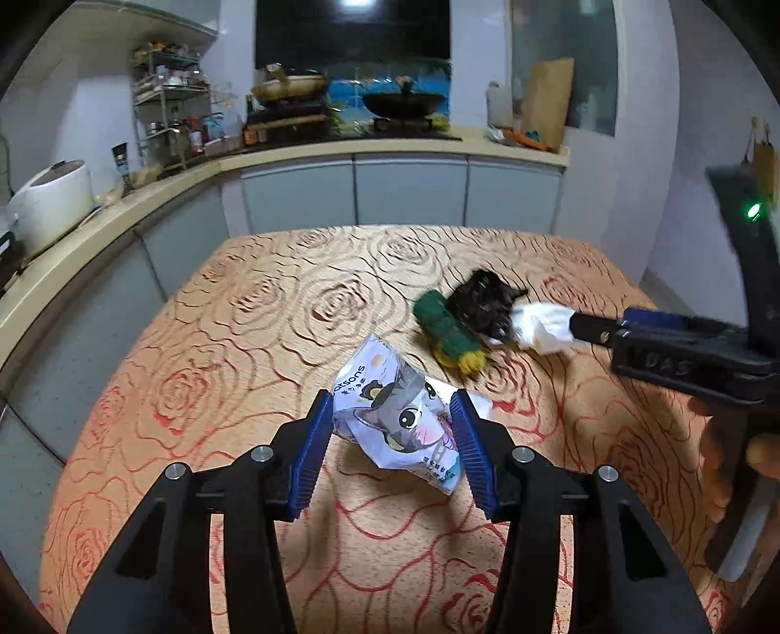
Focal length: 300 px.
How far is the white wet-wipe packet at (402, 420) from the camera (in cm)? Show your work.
Physical size ≈ 4.3 cm
Edge pixels: (375, 463), (430, 378)
Size in pixels = √((430 − 375)² + (463 − 378)²) = 101 px
Depth = focal length × physical size ÷ size in pixels = 300 × 4.3 ÷ 101 = 12.8 cm
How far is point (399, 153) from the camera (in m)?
0.811
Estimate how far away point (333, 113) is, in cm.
111.7
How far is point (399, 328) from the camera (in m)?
0.267
